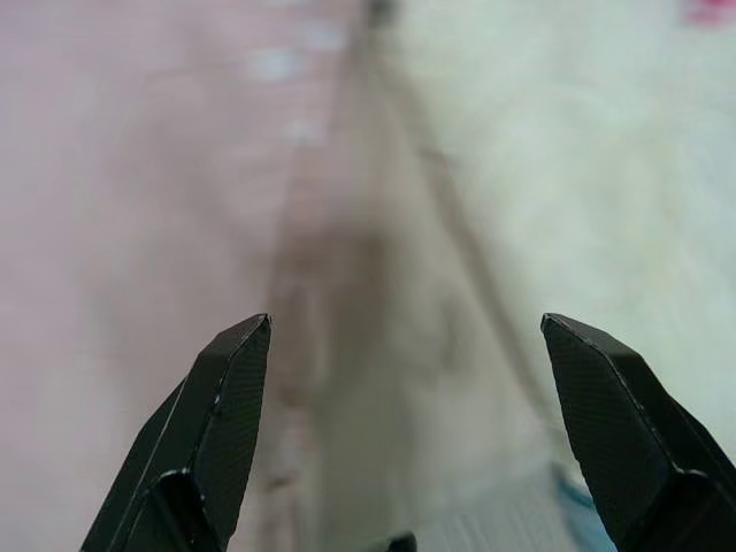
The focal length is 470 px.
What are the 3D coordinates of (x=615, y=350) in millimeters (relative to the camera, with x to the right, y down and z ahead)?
(46, 15, 87)

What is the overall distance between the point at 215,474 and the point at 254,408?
20 mm

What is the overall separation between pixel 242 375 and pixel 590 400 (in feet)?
0.219

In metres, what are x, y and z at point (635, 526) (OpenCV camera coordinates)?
(0.043, 0.041, 0.075)

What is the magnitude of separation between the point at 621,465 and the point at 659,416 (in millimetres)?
12

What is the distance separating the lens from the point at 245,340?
9.3 cm

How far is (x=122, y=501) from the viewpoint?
0.063 m

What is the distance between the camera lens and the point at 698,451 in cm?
6.8

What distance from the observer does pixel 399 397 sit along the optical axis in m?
0.269

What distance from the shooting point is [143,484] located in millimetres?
64

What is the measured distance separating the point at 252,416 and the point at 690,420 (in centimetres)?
7.6

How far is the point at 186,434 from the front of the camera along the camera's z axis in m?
0.071

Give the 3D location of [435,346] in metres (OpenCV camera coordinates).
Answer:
(0.039, 0.044, 0.273)

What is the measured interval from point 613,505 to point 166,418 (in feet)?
0.257

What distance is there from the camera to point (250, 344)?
0.096m

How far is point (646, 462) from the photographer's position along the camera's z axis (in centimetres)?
7.1

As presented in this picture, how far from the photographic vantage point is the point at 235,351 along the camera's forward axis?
88mm
